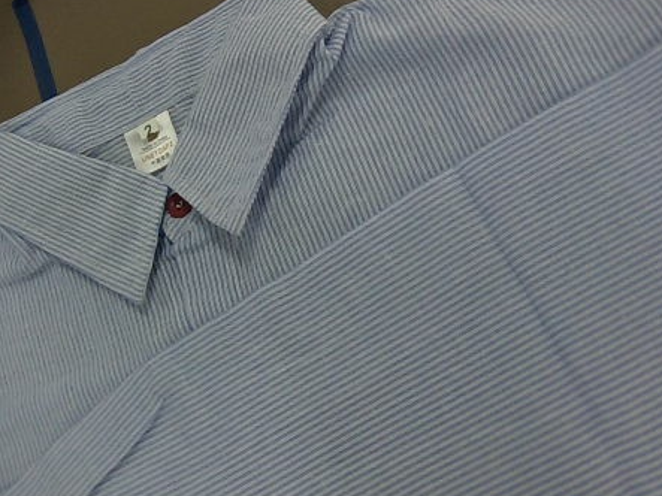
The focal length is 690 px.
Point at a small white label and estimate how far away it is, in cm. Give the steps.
Location: (153, 139)
Edge pixels: (132, 155), (175, 133)
Apparent size = sqrt((175 - 132)^2 + (155 - 133)^2) = 48 px
Actual size: about 2.4 cm
Distance from the camera = focal length * actual size / apparent size = 690 * 2.4 / 48 = 34.5 cm
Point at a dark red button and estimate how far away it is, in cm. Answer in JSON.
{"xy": [177, 206], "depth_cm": 30.9}
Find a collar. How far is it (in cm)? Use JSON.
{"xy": [93, 212], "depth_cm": 32.6}
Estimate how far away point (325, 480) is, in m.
0.26
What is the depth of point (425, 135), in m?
0.28
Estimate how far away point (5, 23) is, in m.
0.38
